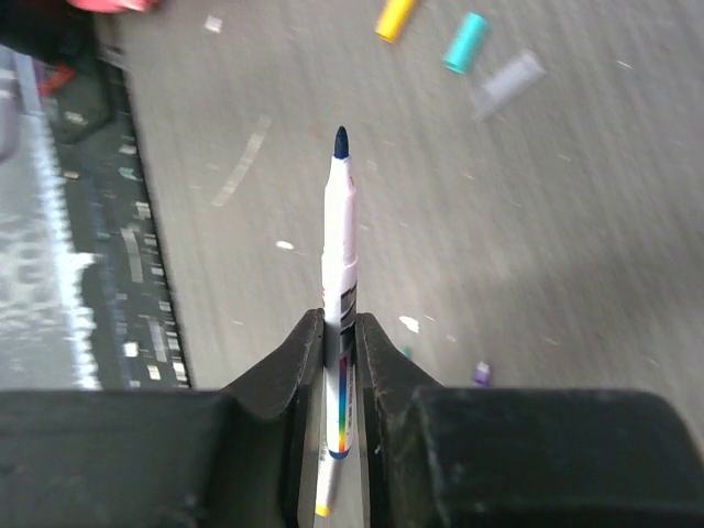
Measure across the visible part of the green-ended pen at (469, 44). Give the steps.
Physical size ≈ 1.7 cm
Edges: (454, 37), (478, 49)
Size in pixels = √((478 - 454)² + (49 - 37)²) = 27 px
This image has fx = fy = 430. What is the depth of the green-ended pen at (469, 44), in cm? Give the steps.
Distance from the camera = focal length · physical size / size in pixels = 430 · 1.7 / 27 = 27.1 cm
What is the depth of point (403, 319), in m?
0.277
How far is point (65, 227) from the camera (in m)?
0.416
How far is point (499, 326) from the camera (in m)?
0.253
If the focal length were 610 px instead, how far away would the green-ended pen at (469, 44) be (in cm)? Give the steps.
Distance from the camera = focal length · physical size / size in pixels = 610 · 1.7 / 27 = 38.4 cm
